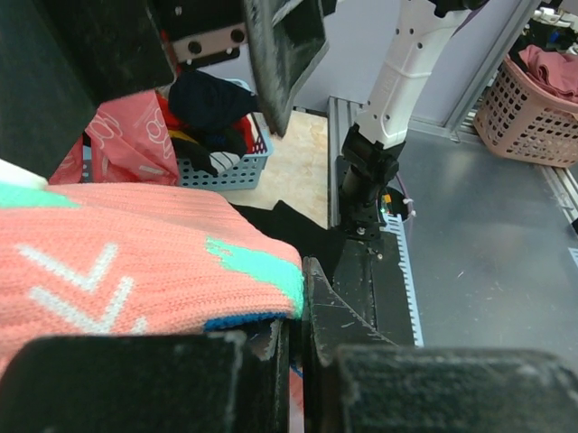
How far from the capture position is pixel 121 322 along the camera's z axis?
0.216 ft

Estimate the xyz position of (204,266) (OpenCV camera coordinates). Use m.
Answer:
(-0.017, 0.010, 0.080)

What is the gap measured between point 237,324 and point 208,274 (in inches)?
0.49

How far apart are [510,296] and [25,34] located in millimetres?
695

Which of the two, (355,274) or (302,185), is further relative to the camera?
(302,185)

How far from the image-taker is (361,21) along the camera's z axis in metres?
0.776

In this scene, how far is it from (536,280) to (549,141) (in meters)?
0.359

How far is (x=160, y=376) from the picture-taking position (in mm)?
32

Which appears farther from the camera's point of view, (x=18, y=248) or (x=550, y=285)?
(x=550, y=285)

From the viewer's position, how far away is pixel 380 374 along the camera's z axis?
32 millimetres

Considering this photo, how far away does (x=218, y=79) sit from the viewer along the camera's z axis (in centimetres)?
55.0

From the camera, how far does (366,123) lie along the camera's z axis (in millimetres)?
559

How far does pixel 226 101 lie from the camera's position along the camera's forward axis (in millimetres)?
561

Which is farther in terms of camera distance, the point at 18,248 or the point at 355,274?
the point at 355,274

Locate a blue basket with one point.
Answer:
(237,166)

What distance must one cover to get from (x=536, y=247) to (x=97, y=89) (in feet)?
2.567

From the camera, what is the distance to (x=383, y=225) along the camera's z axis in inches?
25.99

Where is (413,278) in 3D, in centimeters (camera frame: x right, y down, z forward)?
(19.5, 9.7, 60.7)
